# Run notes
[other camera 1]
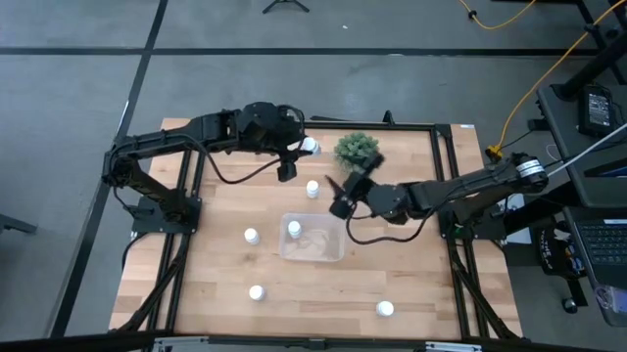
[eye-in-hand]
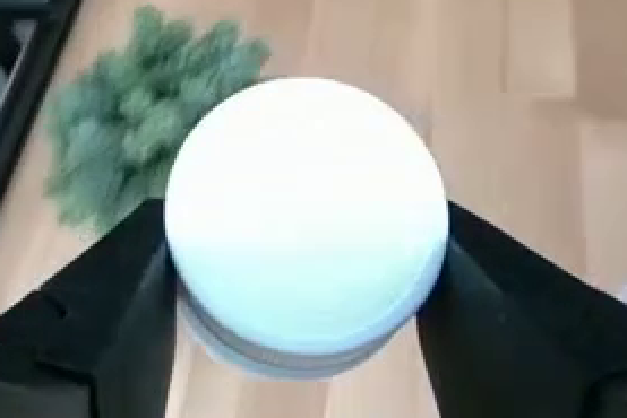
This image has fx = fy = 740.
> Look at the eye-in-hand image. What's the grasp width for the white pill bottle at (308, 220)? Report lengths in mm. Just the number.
35
